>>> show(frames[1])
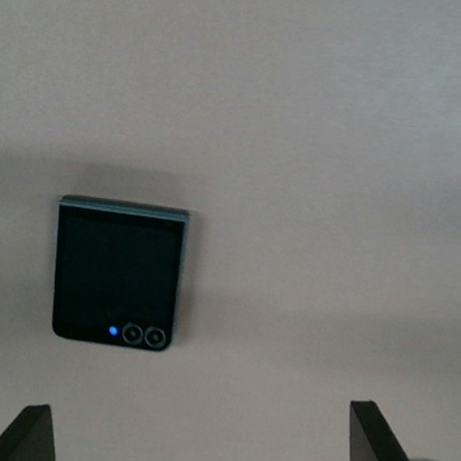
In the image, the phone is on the left.
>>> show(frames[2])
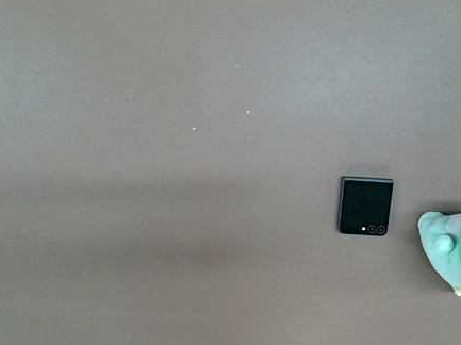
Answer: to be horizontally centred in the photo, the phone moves left.
